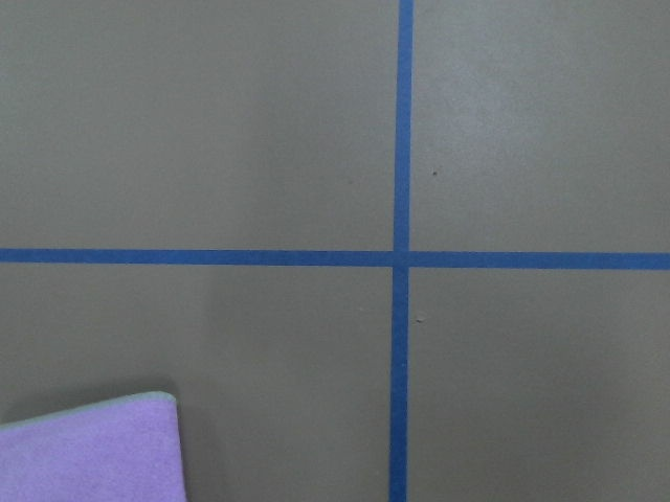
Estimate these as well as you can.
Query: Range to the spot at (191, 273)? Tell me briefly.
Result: In camera coordinates, the spot at (191, 273) has a depth of 12.6 in.
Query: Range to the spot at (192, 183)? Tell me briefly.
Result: In camera coordinates, the spot at (192, 183) has a depth of 13.2 in.
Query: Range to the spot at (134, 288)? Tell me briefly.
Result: In camera coordinates, the spot at (134, 288) has a depth of 12.8 in.
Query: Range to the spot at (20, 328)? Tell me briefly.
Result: In camera coordinates, the spot at (20, 328) has a depth of 13.0 in.
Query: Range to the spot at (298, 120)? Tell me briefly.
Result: In camera coordinates, the spot at (298, 120) has a depth of 13.2 in.
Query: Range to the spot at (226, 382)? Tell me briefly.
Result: In camera coordinates, the spot at (226, 382) has a depth of 11.8 in.
